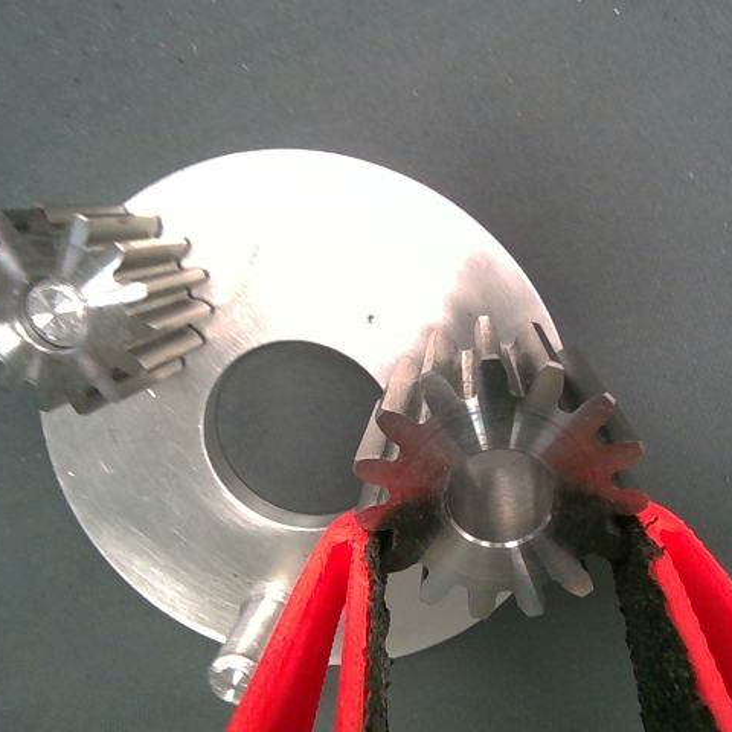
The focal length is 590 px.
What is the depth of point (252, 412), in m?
0.154
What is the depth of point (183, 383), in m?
0.147
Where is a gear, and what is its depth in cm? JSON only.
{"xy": [87, 311], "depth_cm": 11.5}
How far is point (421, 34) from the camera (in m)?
0.127
